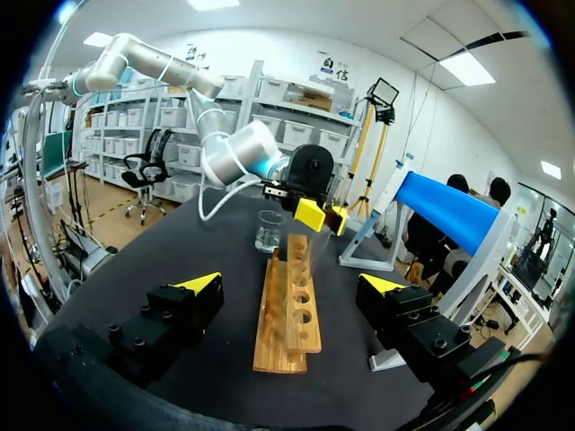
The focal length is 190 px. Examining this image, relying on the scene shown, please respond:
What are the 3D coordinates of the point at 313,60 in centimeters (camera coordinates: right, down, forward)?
(27.9, -190.5, 185.9)

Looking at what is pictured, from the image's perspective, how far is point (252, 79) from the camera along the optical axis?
4.993 ft

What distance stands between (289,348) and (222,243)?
324mm

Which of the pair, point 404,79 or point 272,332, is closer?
point 272,332

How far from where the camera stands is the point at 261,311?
0.263 m

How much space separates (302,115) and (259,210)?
5.900ft

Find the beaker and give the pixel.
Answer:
(269, 232)

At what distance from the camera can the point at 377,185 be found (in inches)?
93.35

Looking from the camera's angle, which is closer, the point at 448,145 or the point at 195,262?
the point at 195,262

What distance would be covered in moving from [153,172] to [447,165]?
156.54 inches

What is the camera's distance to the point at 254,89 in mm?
1571

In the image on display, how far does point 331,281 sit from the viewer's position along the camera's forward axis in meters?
0.382

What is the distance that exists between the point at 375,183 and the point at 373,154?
390 millimetres

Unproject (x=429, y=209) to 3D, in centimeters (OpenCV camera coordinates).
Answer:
(22.6, 0.0, 25.1)

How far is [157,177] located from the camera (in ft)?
5.042

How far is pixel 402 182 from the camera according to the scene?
1.148 feet

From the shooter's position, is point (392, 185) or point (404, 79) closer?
point (392, 185)

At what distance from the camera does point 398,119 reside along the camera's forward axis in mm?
2056
